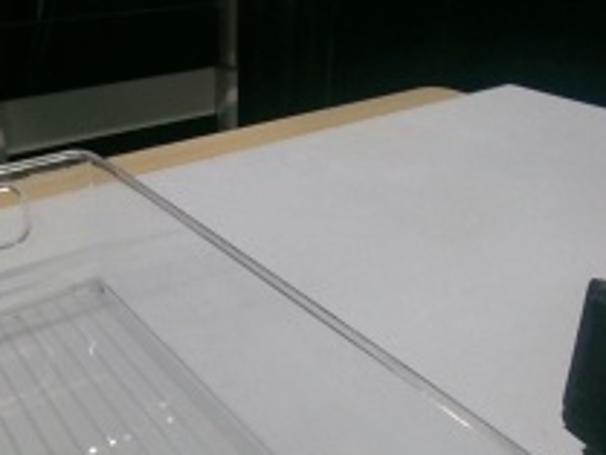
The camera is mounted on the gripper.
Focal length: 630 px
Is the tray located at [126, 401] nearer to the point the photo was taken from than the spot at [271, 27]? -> yes
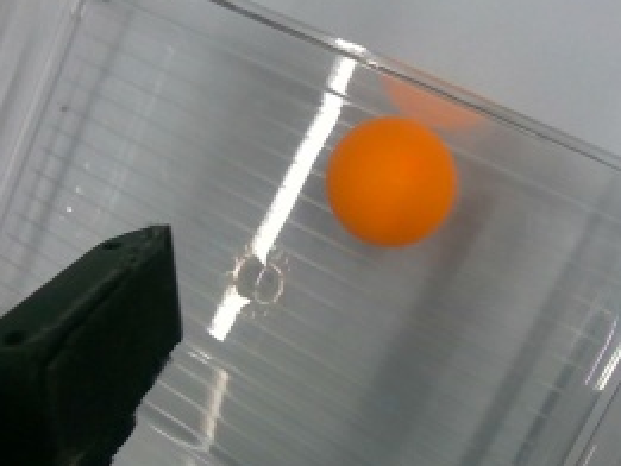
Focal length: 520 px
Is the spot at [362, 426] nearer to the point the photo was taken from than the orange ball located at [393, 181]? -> no
